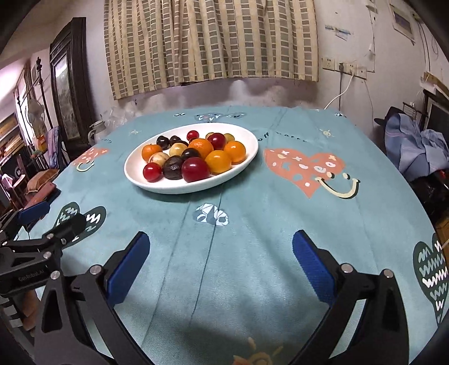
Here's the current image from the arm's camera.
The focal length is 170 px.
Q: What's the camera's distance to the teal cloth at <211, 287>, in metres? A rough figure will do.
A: 0.14
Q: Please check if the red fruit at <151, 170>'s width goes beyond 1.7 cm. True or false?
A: true
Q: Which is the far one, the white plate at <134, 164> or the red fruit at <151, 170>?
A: white plate
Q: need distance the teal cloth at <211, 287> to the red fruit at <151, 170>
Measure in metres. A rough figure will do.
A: 0.20
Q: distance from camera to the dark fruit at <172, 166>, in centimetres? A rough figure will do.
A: 27
